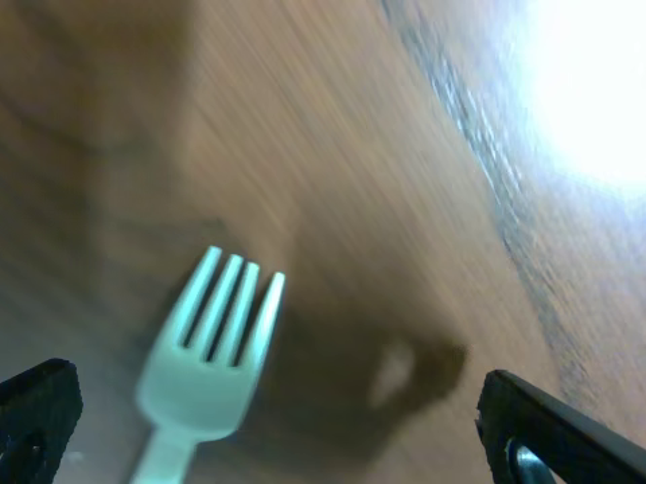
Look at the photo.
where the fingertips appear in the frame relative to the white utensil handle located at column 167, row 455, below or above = above
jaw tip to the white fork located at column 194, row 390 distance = 0.020 metres
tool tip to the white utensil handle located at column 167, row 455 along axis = 0.017 metres
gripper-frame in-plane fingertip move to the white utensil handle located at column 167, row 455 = left 0.031 metres, down 0.038 metres
